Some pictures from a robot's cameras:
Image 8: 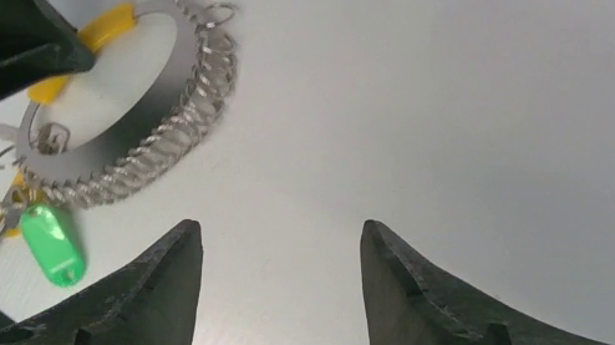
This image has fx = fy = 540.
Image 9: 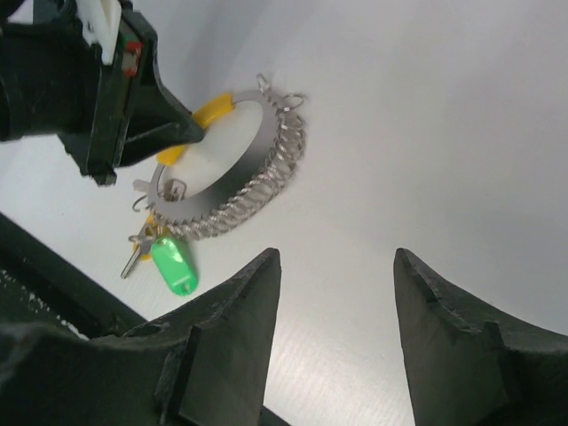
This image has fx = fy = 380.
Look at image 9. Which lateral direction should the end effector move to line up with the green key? Left
